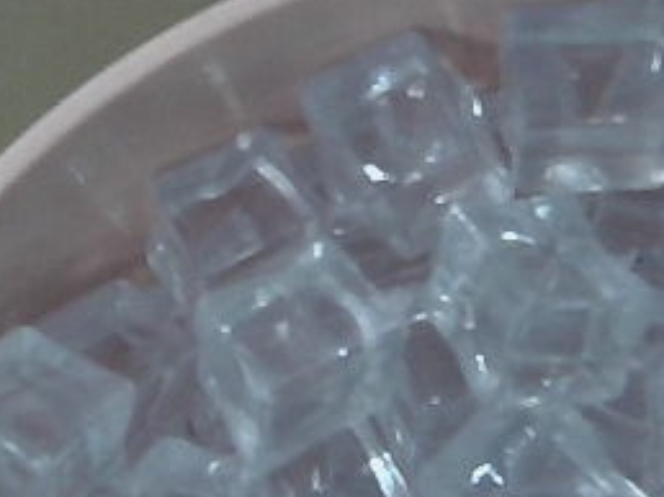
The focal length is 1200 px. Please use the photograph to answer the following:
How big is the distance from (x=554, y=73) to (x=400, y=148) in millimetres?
23

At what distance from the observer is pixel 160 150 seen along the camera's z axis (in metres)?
0.16

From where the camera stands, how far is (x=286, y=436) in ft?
0.56

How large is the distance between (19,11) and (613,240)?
0.13m

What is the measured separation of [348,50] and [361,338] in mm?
41

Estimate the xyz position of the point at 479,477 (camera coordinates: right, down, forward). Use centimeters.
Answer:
(2.1, 3.2, 17.3)

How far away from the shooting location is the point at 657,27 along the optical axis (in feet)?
0.51

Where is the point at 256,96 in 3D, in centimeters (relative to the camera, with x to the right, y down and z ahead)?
(-1.0, -2.1, 16.2)

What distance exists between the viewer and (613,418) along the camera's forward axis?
0.566 feet

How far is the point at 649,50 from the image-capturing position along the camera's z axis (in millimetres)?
158

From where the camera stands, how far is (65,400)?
0.16m

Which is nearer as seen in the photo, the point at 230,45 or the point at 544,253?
the point at 230,45

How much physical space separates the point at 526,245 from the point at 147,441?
0.194ft

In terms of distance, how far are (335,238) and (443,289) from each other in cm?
1.7

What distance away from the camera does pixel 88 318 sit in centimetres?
17.4

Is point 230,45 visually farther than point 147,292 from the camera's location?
No

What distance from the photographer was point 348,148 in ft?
0.54

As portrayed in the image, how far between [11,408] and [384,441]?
0.05 m

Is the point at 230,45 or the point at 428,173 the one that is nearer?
the point at 230,45

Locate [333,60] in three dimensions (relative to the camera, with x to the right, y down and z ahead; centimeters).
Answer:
(0.0, -2.6, 16.2)

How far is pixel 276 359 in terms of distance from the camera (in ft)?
0.55
